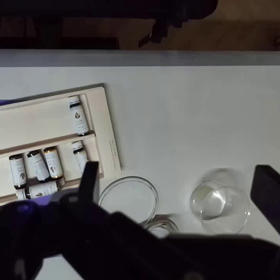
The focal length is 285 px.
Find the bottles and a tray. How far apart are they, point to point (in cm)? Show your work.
Bottles: at (79, 119), depth ~ 55.4 cm
Tray: at (106, 132), depth ~ 56.9 cm
Offset in the image plane ~ 5.8 cm
Depth offset = 56.9 - 55.4 = 1.5 cm
Distance = sqrt(offset in the image plane**2 + depth offset**2) = sqrt(5.8**2 + 1.5**2) = 6.0 cm
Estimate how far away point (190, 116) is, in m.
0.63
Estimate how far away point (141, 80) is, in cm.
59.7
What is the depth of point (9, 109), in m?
0.54
